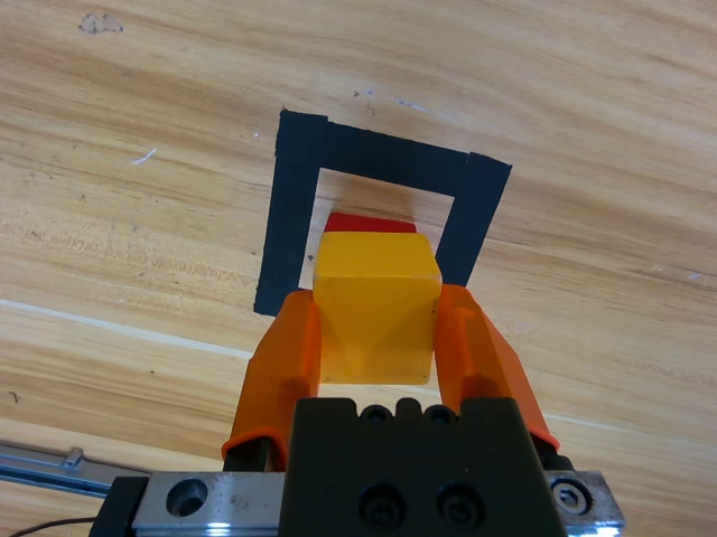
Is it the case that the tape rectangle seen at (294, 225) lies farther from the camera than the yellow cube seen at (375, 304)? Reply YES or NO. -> YES
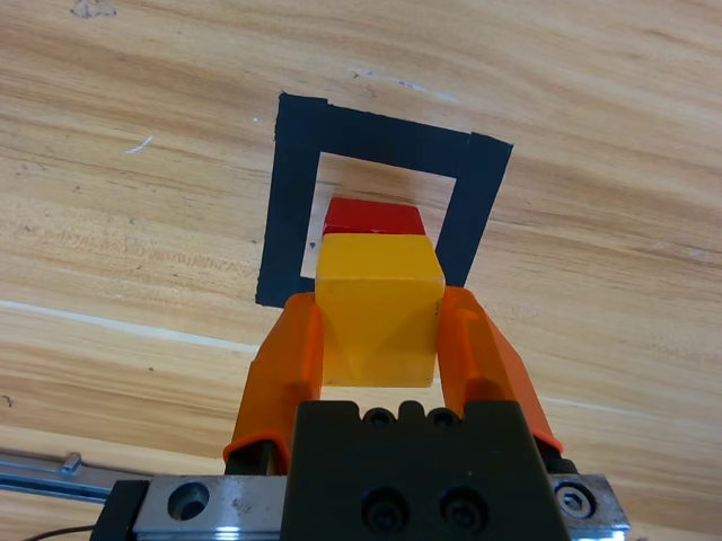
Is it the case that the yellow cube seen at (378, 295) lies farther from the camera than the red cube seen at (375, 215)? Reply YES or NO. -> NO
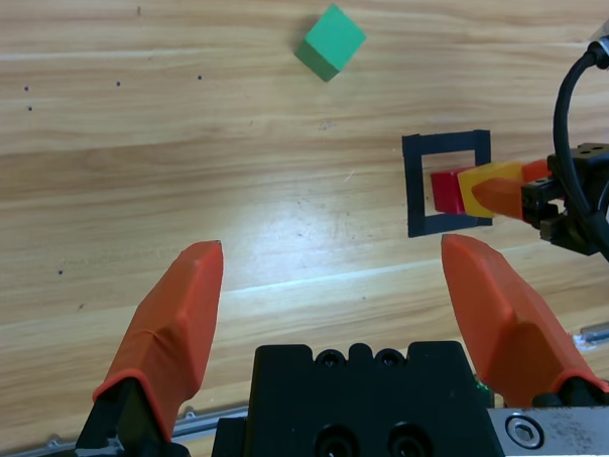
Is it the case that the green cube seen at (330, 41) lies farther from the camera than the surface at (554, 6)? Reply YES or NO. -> NO
